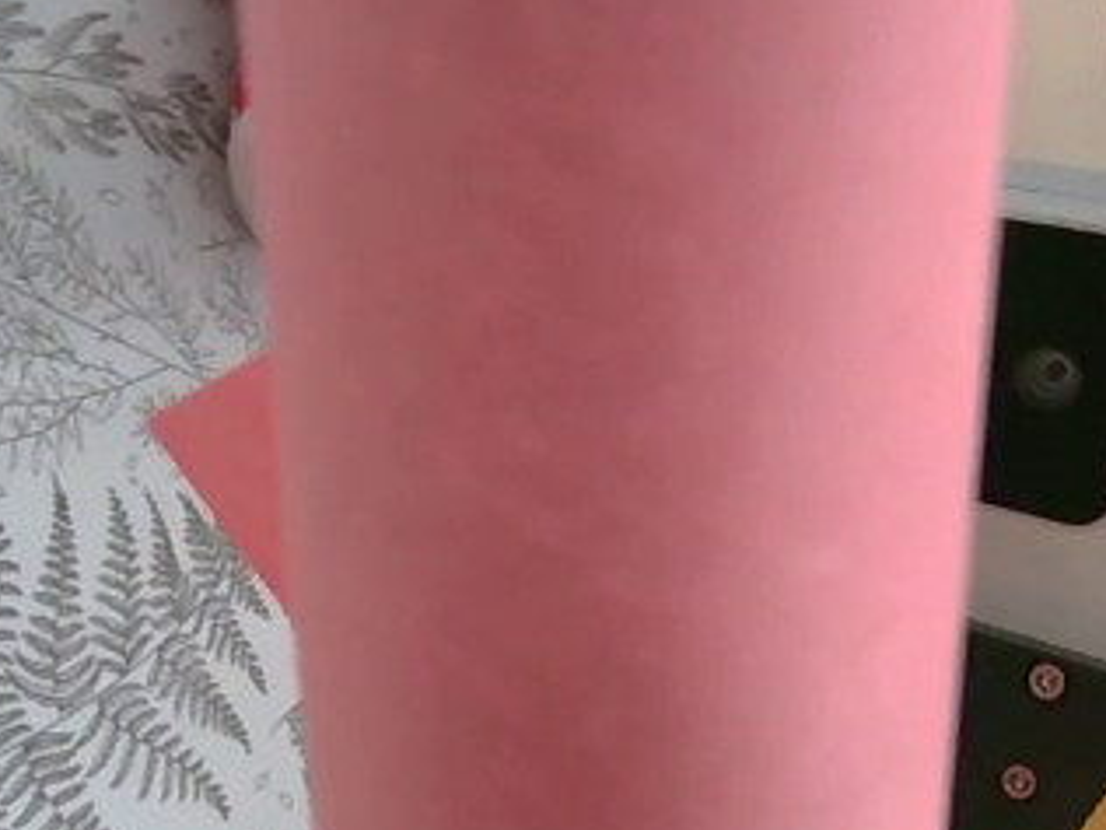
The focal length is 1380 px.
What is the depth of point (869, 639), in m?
0.05
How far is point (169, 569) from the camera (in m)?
0.36
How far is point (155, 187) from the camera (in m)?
0.36
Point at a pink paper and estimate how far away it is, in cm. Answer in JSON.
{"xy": [628, 43], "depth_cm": 3.9}
